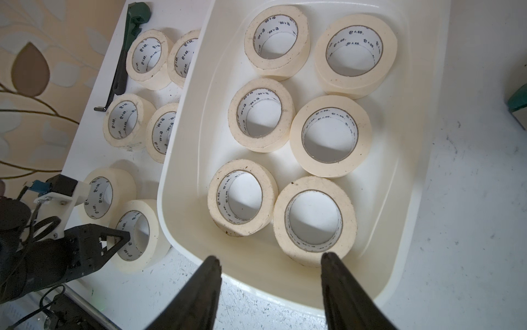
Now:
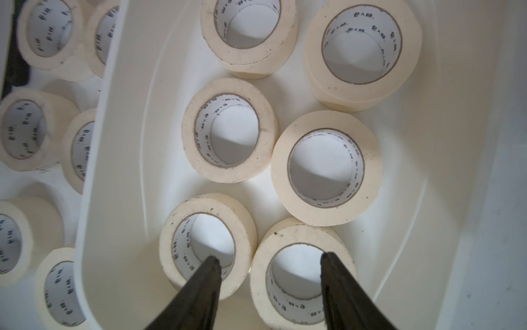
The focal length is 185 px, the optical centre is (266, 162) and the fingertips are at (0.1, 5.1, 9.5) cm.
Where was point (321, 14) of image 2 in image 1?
[325, 34]
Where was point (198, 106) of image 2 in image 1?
[240, 97]
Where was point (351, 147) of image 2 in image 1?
[349, 122]
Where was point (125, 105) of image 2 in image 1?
[195, 95]
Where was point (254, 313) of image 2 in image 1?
[274, 244]
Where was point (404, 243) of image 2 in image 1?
[391, 189]
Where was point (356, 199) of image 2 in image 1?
[352, 155]
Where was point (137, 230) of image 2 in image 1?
[192, 187]
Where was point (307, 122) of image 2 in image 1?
[315, 104]
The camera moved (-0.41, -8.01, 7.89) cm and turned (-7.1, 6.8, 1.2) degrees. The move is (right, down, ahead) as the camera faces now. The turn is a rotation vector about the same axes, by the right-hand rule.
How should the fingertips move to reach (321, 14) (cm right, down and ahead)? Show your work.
Same point in image 1: (325, 34)
Lens distortion: small
With the camera's turn undone = (325, 34) rotated by (7.1, -6.8, -1.2) degrees = (303, 0)
Shift in x = 303 - 321 = -18 px
Pixels from centre = 303 - 266 = 37 px
Depth = (focal length * move right - pixels from centre * move ahead) / shift = (185 * (-0.41) - 37 * 7.89) / (-18) = (-75.85 - 291.93) / (-18) = -367.78 / (-18) = 20.4 cm
Right of the camera ~ 6.1 cm
Down from the camera ~ -15.1 cm
Offset = (right, down, depth) - fingertips = (6.1, -15.1, 20.4) - (0.1, 5.1, 9.5) = (6.0, -20.2, 10.9) cm
Between the fingers? no
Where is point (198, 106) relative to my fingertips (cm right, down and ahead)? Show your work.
Same point in image 1: (240, 97)
Lens distortion: small, but non-square pixels can throw off triangulation
Depth by eye ~ 22.2 cm
Right of the camera ~ -8.2 cm
Down from the camera ~ -6.3 cm
Offset = (right, down, depth) - fingertips = (-8.2, -6.3, 22.2) - (0.1, 5.1, 9.5) = (-8.3, -11.4, 12.7) cm
Between the fingers? no
